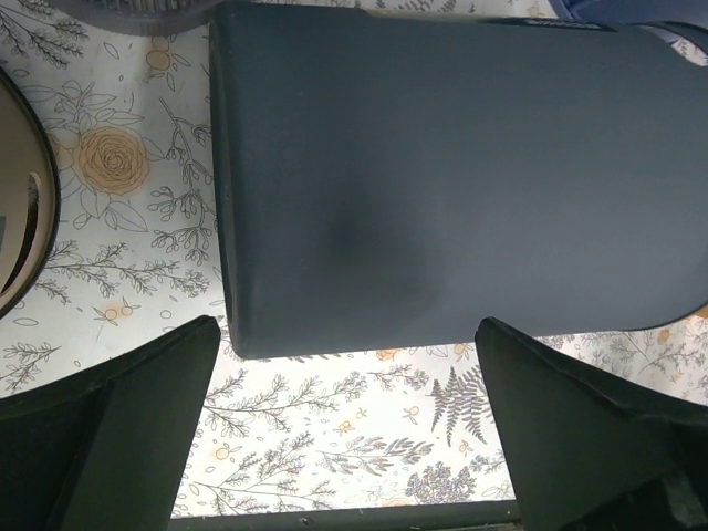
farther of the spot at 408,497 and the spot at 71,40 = the spot at 408,497
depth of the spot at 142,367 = 10 centimeters
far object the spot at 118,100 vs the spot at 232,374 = the spot at 232,374
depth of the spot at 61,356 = 26 centimeters
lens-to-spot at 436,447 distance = 39 centimeters
